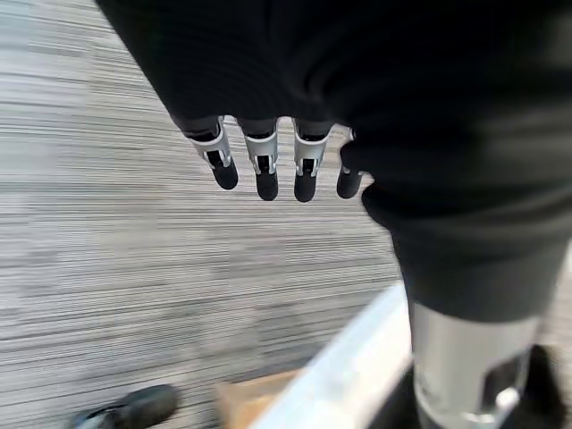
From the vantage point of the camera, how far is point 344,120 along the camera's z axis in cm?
6.0

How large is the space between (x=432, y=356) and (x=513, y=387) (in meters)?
0.019

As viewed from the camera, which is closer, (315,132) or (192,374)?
(315,132)

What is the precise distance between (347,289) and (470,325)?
0.757 meters

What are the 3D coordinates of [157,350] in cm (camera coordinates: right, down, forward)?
(-27.2, 25.0, 57.4)

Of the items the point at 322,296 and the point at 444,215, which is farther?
the point at 322,296

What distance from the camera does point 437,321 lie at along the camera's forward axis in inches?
2.72

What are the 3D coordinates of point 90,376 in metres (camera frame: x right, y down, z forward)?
(-0.371, 0.275, 0.521)

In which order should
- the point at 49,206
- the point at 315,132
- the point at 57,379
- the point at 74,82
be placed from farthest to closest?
the point at 74,82
the point at 49,206
the point at 57,379
the point at 315,132

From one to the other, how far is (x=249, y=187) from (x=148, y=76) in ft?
2.443

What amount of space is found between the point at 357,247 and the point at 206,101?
2.719 feet

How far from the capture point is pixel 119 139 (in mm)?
727

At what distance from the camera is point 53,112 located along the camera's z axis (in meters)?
0.696

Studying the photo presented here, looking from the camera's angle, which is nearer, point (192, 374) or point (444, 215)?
point (444, 215)

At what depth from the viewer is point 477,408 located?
74 mm

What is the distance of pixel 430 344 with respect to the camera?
7.5 centimetres

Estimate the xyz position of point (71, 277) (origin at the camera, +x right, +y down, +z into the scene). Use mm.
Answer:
(-445, 99, 570)

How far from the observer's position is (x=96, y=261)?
599 mm

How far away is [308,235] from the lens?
2.695 ft

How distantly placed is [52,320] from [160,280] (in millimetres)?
197

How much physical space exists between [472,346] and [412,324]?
0.017 metres

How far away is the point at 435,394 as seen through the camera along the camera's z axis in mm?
81

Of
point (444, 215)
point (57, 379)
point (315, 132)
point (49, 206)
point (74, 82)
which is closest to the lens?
point (444, 215)
